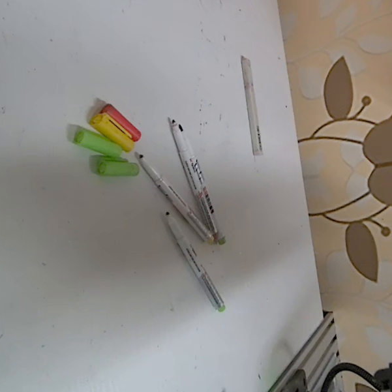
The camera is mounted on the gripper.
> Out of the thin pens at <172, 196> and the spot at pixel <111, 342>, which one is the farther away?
The thin pens at <172, 196>
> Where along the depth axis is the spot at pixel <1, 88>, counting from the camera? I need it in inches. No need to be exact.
12 inches
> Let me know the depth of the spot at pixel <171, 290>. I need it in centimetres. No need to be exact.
42 centimetres
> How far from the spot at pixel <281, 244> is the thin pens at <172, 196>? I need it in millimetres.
283 millimetres
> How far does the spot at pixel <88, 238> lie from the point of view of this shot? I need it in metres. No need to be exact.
0.35 metres
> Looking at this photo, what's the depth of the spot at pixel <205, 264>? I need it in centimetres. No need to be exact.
48 centimetres
